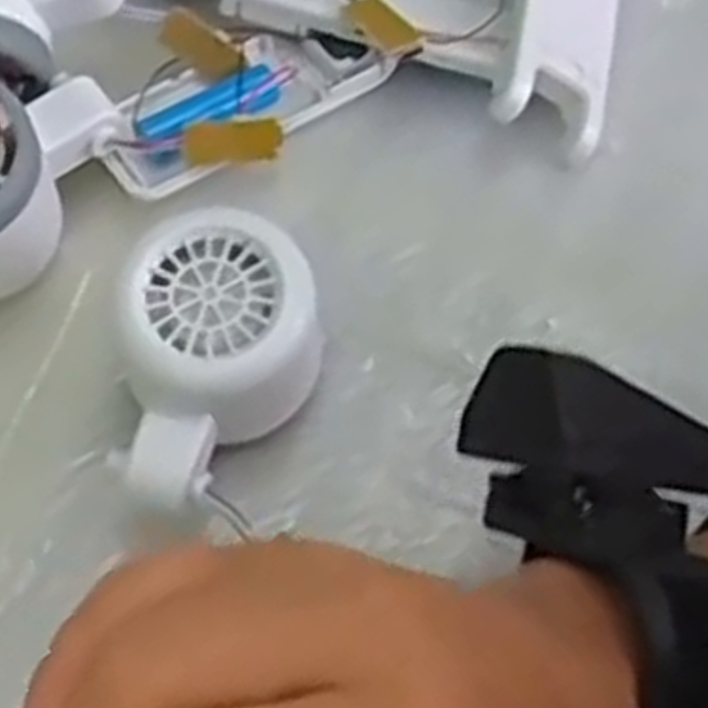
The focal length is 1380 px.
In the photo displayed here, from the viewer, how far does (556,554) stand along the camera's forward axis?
32.2 centimetres

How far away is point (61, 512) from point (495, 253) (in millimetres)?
154

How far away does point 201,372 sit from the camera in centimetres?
37.4

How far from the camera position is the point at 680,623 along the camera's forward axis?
295 mm

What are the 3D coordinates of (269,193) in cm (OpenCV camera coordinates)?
(-2.8, -5.2, 44.1)

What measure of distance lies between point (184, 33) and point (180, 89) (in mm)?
19

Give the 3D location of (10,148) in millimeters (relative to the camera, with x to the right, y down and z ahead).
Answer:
(-101, -61, 398)

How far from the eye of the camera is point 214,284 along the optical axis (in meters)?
0.378

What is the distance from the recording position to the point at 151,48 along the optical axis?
46.0cm

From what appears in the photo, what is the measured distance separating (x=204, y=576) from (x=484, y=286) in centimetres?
19.5

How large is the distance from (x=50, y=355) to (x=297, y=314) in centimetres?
8.8

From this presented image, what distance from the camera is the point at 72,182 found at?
439 millimetres

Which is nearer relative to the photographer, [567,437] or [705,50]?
[567,437]

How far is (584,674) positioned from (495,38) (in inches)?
9.05

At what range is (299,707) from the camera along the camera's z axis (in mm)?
240

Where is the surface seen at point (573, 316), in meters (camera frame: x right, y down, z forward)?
(0.066, -0.012, 0.428)

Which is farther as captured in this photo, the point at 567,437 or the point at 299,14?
the point at 299,14

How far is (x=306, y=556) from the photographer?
0.882 feet

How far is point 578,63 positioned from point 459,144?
4.9 cm

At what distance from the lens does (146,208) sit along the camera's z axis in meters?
0.434
